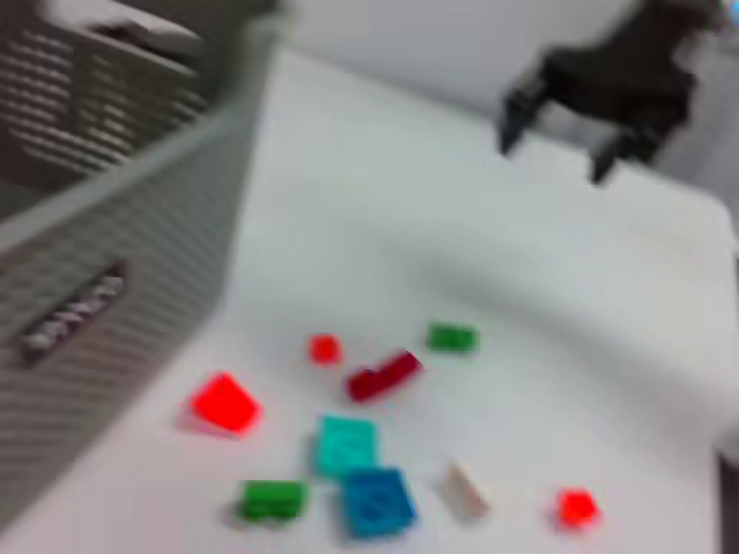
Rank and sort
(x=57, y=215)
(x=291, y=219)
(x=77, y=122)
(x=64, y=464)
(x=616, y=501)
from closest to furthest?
1. (x=57, y=215)
2. (x=64, y=464)
3. (x=616, y=501)
4. (x=77, y=122)
5. (x=291, y=219)

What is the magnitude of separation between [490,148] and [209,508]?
556 mm

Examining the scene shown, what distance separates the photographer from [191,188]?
1.084ft

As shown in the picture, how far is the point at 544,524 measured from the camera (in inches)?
14.77

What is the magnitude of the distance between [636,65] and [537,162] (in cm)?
36.7

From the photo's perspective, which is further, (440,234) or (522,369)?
(440,234)

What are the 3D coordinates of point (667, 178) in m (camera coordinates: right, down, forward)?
(0.378, -0.129, 0.878)

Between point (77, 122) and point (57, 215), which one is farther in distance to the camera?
point (77, 122)

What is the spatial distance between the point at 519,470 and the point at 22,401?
0.263 meters

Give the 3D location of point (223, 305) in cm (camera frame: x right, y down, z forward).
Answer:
(-9.2, 1.5, 46.6)

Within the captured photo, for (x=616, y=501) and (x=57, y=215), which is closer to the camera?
(x=57, y=215)

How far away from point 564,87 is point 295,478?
274mm

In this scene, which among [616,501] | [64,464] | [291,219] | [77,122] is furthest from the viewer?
[291,219]

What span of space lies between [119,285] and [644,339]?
0.397 meters

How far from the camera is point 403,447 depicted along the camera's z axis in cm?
39.8

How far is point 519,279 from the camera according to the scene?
1.868ft

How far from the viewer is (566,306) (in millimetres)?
552

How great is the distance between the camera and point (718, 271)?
656 millimetres

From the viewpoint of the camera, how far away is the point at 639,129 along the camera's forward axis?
0.410 m

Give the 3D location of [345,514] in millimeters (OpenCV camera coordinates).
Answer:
(-8, 117, 355)

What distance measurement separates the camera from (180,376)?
406 mm

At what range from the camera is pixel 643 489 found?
0.410 metres

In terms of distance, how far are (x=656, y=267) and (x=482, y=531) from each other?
0.370 metres
